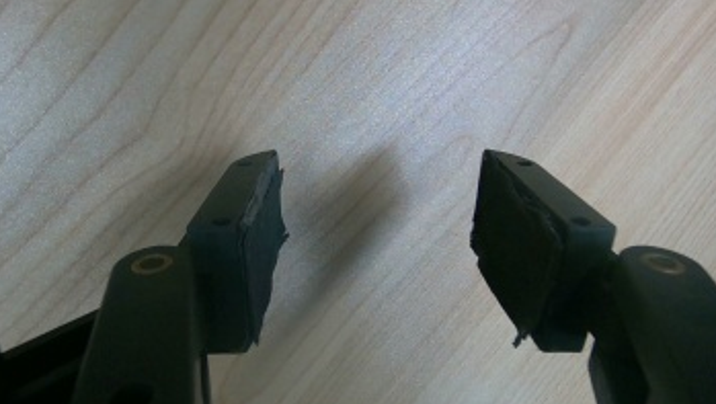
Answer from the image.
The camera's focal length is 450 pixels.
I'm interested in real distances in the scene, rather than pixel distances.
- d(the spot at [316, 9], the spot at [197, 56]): 3.3 centimetres
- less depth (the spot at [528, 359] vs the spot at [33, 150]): the spot at [33, 150]
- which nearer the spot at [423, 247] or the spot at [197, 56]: the spot at [197, 56]
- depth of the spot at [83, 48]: 10.3 centimetres
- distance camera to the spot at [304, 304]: 12.6 centimetres
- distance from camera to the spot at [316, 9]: 11.7 centimetres
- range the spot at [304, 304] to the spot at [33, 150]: 7.7 centimetres
